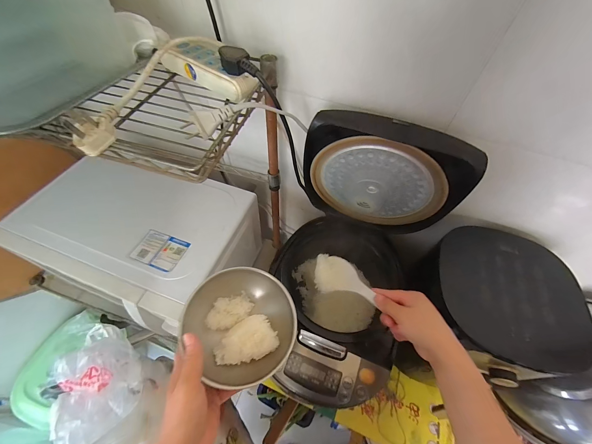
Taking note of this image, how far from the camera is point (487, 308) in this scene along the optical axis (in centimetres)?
38.4

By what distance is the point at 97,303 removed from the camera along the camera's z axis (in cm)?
67.0

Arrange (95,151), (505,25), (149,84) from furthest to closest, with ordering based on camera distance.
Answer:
(149,84), (505,25), (95,151)

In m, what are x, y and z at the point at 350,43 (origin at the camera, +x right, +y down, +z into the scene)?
(0.079, -0.255, 0.357)

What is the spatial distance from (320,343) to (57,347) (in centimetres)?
94.0

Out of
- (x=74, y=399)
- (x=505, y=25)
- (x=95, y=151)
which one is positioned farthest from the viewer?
(x=74, y=399)

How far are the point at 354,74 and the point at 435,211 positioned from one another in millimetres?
269

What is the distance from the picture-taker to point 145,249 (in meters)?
0.47

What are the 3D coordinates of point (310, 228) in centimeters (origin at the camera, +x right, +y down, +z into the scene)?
(3.6, 1.6, 61.4)

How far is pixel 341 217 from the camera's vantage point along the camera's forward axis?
0.57 meters

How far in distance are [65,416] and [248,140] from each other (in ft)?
2.10

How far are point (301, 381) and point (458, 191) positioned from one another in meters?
0.38

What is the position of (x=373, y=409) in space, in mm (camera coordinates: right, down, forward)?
(169, 405, 541)

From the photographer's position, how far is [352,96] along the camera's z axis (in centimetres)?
40.7

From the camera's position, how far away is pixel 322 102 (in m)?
0.43

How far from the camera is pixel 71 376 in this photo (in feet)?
1.58

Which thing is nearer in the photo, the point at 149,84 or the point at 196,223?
the point at 149,84

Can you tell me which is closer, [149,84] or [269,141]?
[149,84]

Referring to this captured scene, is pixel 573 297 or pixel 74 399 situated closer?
pixel 573 297

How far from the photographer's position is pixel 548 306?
1.266 feet

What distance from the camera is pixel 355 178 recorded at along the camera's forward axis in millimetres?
456

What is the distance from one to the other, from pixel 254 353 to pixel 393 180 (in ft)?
1.12

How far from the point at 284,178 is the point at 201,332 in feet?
1.30
